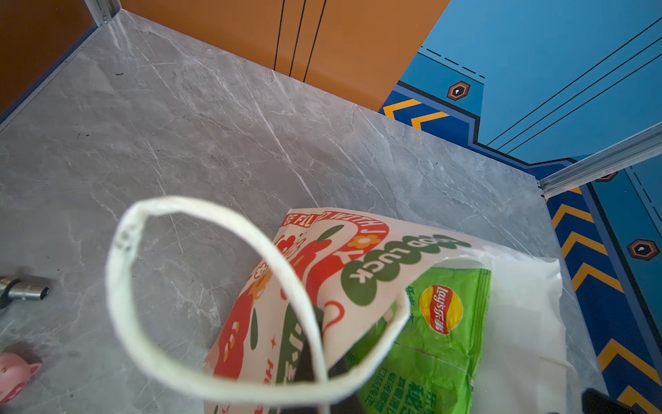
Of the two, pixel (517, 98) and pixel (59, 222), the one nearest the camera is pixel (59, 222).
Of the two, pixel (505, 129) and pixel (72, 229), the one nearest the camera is pixel (72, 229).
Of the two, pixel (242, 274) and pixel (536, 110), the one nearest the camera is pixel (242, 274).
